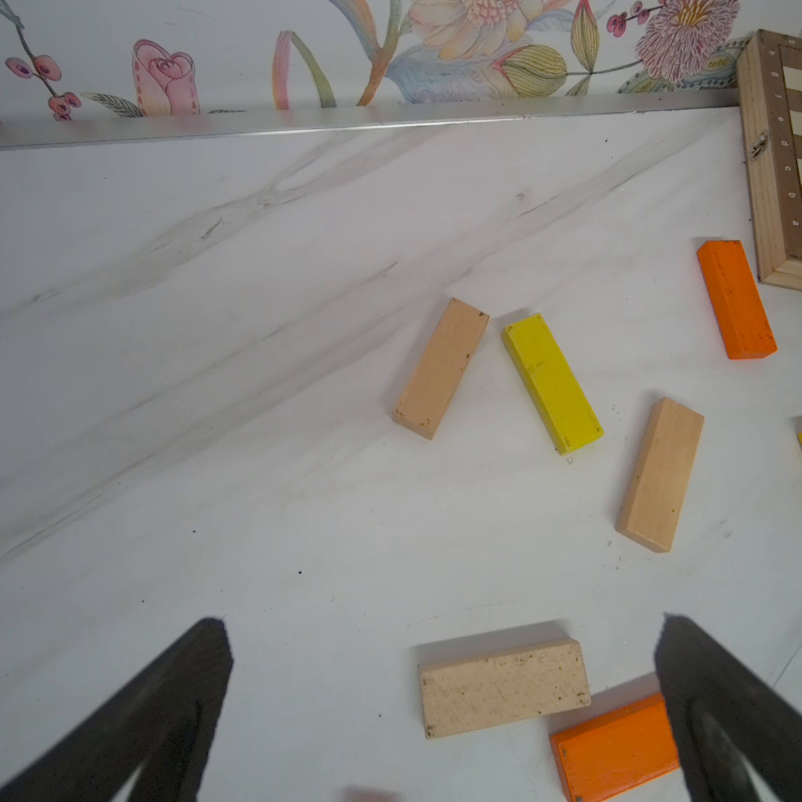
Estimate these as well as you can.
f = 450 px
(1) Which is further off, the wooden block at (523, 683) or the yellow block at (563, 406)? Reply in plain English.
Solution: The yellow block is more distant.
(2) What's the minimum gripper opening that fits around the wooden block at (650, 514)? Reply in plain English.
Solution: I'd put it at 3.4 cm.
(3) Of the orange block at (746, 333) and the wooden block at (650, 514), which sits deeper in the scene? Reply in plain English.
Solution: The orange block is the more distant one.
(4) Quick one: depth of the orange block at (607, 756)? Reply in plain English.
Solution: Approximately 22.9 cm.
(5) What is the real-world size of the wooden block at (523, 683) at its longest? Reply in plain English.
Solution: Estimated 8.7 cm.
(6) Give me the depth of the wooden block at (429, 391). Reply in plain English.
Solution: The wooden block at (429, 391) sits about 28.4 cm away.
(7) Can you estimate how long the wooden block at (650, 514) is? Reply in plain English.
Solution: close to 9.0 cm
